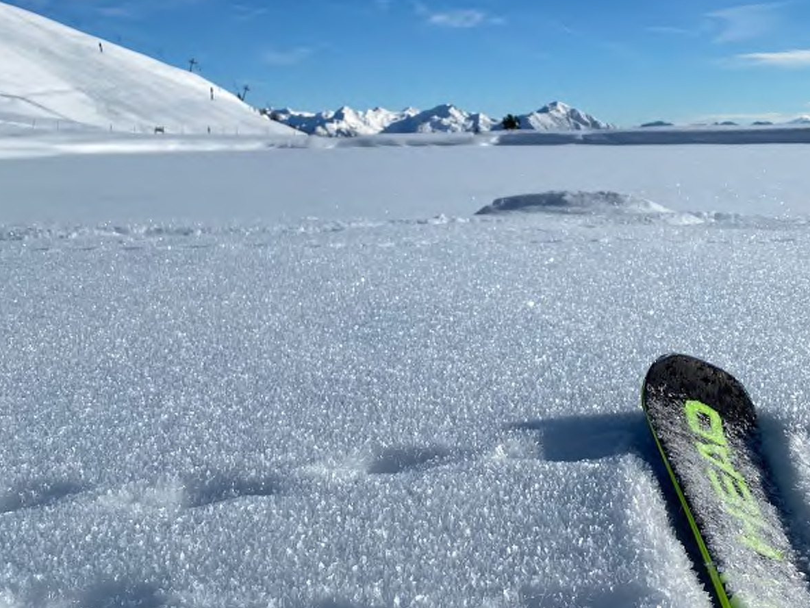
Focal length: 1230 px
Tell me the distance from the viewpoint to the green lettering on ski at (728,476). Use a full sentence. Answer: Relative to the camera, the green lettering on ski at (728,476) sits at a depth of 932 millimeters.
Of point (251,582) and point (221,480), which has the smaller depth? Use a full sentence. Answer: Looking at point (251,582) and point (221,480), what sits nearer the lens is point (251,582).
I want to know how far the green lettering on ski at (728,476) is from point (251,582). Reply in plain English. Answer: Straight-line distance, the green lettering on ski at (728,476) to point (251,582): 370 millimeters.
Guess how far point (400,587) is from the lens. Use a full sentence. Answer: In camera coordinates, point (400,587) has a depth of 776 millimeters.
From where this photo was taken, how far away is point (49,600)? Use a full sentence. Answer: Point (49,600) lies at roughly 769 millimeters from the camera.
